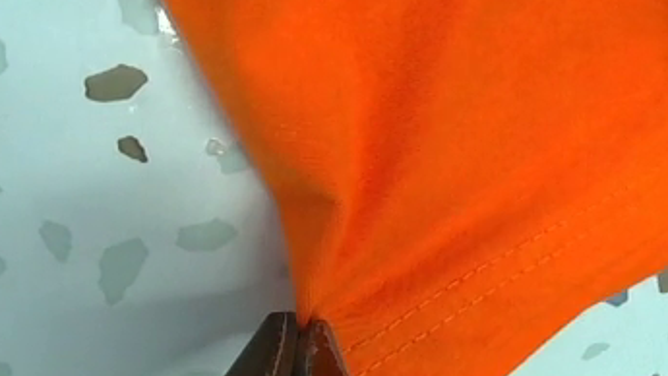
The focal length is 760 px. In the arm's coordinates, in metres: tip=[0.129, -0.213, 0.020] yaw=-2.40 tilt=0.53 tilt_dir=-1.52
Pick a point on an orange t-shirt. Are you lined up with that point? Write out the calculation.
Orange t-shirt: pixel (545, 14)
Where the gripper would land: (277, 295)
Gap right in the picture: about 0.056 m
Gap up in the picture: about 0.056 m
Picture right, in the arm's axes = (cos(yaw), sin(yaw)) = (cos(-2.40), sin(-2.40)) = (-0.737, -0.675)
Picture up, in the arm's axes = (-sin(yaw), cos(yaw)) = (0.675, -0.737)
Move = gap right * picture right + gap up * picture up = 0.056 * (-0.737, -0.675) + 0.056 * (0.675, -0.737) = (-0.003, -0.079) m
Goal = tip + move = (0.129, -0.213) + (-0.003, -0.079) = (0.126, -0.292) m
Distance to move = sqrt((-0.003)^2 + (-0.079)^2) = 0.079 m
Lined up (within 0.02 m)? 0.079 >= 0.02, so no
